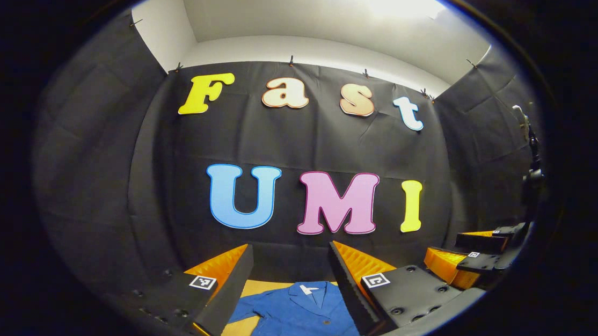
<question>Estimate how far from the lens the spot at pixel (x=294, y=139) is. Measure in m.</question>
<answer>0.788 m</answer>
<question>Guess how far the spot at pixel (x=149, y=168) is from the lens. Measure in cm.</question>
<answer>63.9 cm</answer>
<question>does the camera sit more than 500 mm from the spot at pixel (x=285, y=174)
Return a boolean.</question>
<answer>True</answer>
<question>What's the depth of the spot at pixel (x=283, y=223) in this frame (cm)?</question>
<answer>70.9 cm</answer>
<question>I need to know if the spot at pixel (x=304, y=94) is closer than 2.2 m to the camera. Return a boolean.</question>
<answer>True</answer>
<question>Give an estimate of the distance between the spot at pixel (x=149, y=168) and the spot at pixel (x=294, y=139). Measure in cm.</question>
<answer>77.9 cm</answer>
